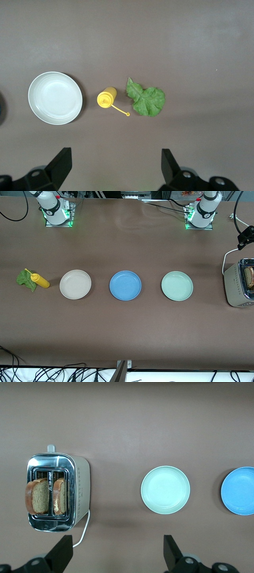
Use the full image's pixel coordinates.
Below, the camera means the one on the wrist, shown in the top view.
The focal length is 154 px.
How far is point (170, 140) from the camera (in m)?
0.61
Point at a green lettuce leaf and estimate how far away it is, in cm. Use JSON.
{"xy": [147, 100], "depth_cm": 56.4}
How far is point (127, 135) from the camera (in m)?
0.61
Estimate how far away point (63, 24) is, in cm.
52.9
